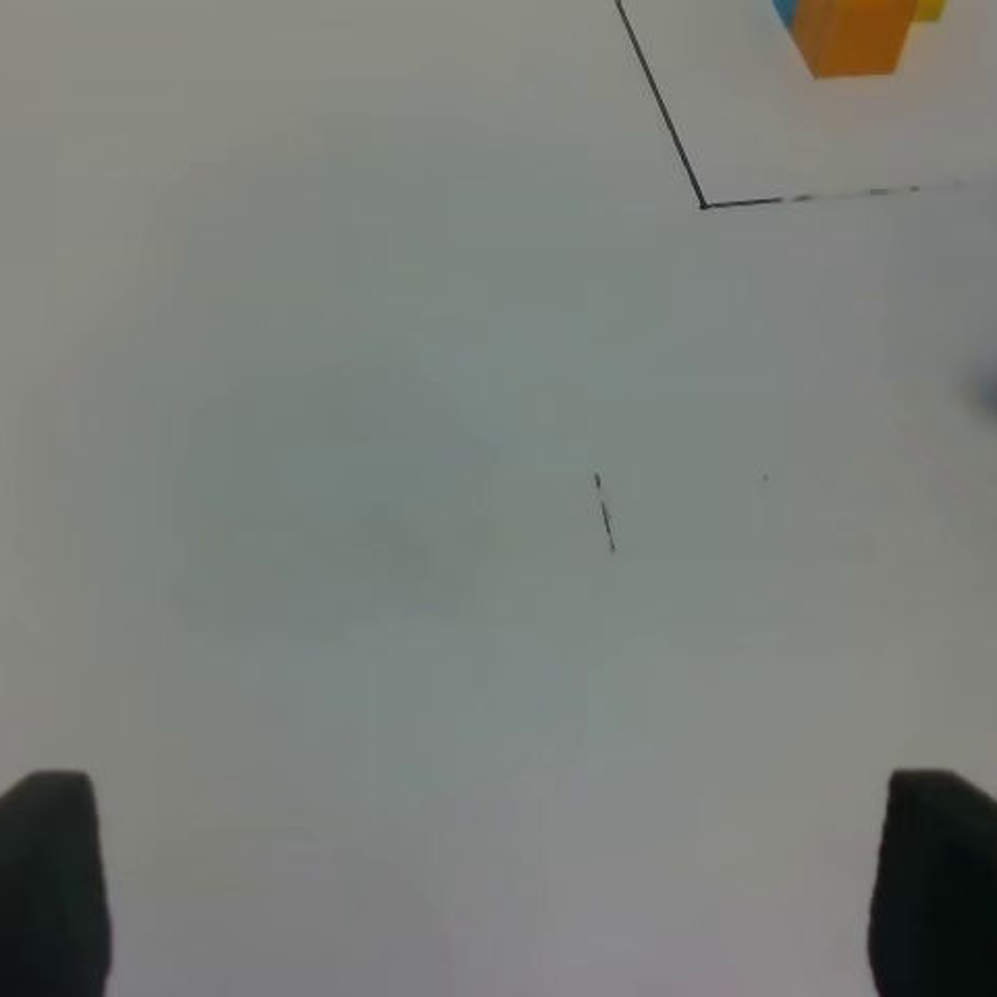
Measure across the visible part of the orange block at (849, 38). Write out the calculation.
Physical size: about 4.9 cm
Endpoints: (796, 38), (904, 38)
Apparent size = 904 - 796 = 108 px
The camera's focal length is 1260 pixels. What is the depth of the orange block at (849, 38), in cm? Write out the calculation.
Depth = focal length * physical size / apparent size = 1260 * 4.9 / 108 = 57.2 cm
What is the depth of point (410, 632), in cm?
40.8
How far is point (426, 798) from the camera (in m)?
0.374
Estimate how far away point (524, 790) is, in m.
0.377
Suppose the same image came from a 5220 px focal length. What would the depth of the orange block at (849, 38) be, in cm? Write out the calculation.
Depth = focal length * physical size / apparent size = 5220 * 4.9 / 108 = 236.8 cm
